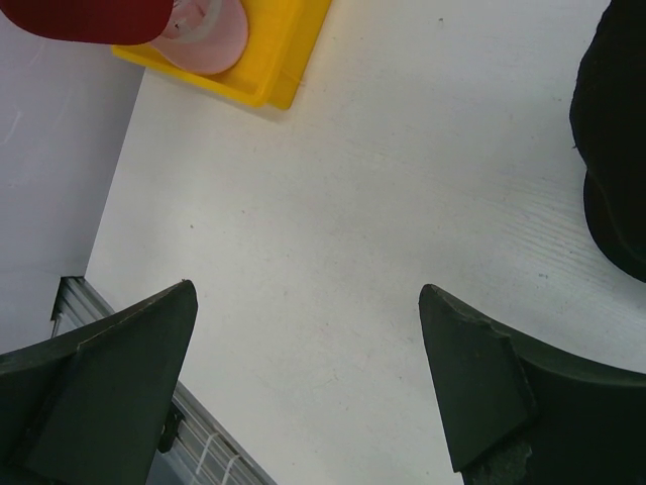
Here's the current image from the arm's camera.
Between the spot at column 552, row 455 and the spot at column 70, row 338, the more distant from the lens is the spot at column 70, row 338.
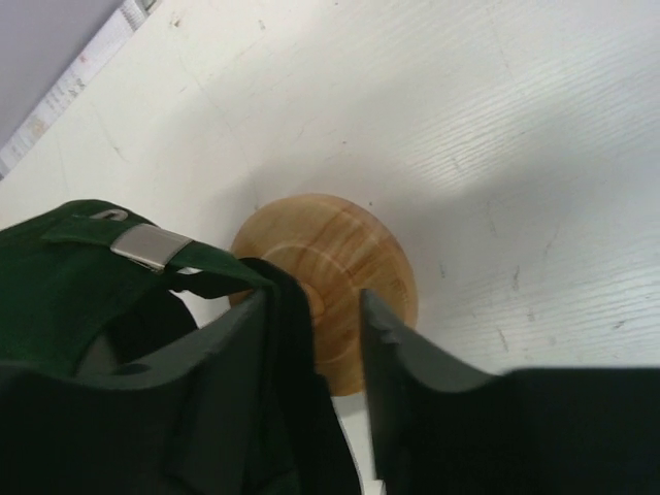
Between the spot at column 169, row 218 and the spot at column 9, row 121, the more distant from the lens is the spot at column 9, row 121.
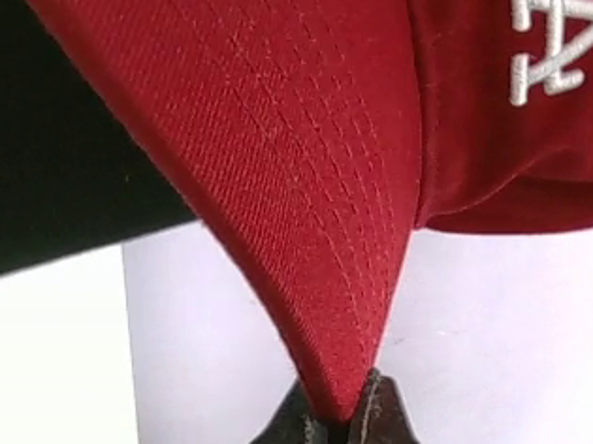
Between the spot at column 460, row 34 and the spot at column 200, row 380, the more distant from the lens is the spot at column 200, row 380.
